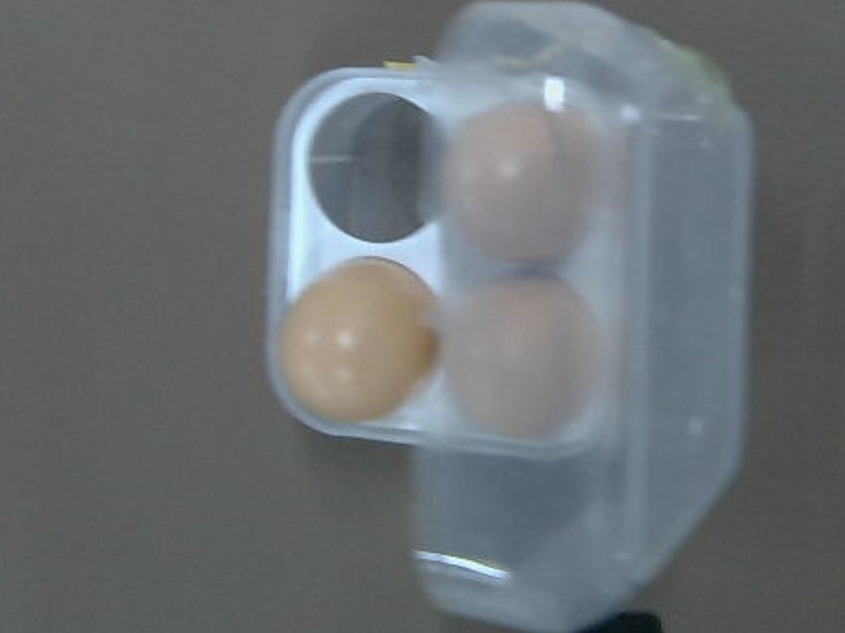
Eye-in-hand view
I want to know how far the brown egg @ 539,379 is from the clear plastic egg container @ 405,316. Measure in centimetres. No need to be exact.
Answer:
About 5 cm, straight-line.
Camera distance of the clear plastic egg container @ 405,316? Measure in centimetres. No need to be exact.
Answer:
Somewhere near 22 cm.
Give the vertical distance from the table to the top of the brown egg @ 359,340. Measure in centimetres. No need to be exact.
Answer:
It reaches 6 cm.
